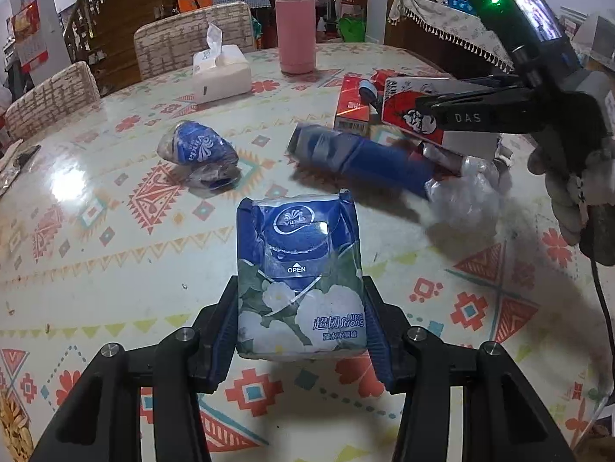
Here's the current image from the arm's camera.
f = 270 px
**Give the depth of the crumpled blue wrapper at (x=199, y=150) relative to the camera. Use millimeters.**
~248 mm

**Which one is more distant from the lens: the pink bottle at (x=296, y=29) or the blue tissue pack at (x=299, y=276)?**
the pink bottle

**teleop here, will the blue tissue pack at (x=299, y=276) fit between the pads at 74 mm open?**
yes

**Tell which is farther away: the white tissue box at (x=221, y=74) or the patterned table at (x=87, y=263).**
the white tissue box

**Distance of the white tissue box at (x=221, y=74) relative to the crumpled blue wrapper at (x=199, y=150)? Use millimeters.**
~183 mm

